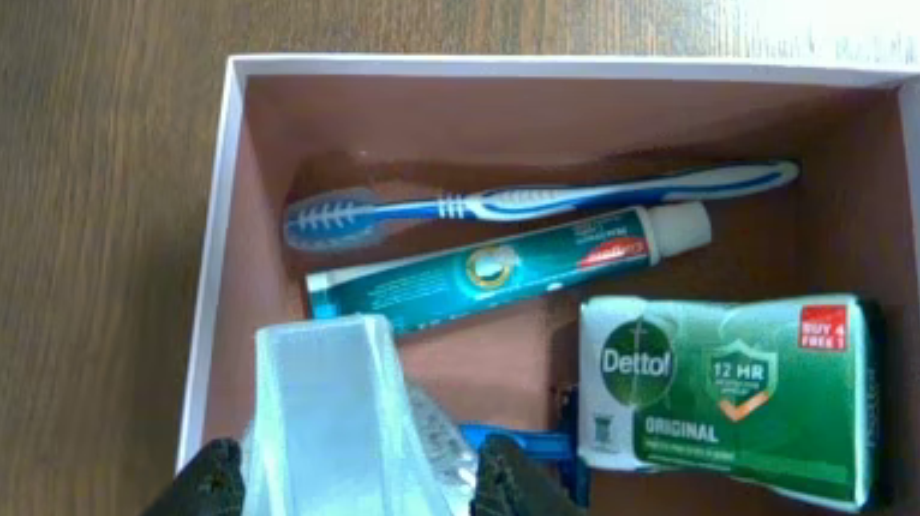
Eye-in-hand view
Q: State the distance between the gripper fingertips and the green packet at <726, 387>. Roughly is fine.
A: 7 in
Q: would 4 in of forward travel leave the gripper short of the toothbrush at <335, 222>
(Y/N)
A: Y
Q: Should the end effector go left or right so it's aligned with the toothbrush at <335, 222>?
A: left
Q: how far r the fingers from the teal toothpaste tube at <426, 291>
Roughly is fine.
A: 8 in
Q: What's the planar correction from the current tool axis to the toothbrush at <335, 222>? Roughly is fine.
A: 1 in left; 3 in down
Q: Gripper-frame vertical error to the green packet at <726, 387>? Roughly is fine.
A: 3 in down
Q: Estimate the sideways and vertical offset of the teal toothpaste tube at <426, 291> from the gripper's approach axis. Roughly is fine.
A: 1 in right; 3 in down
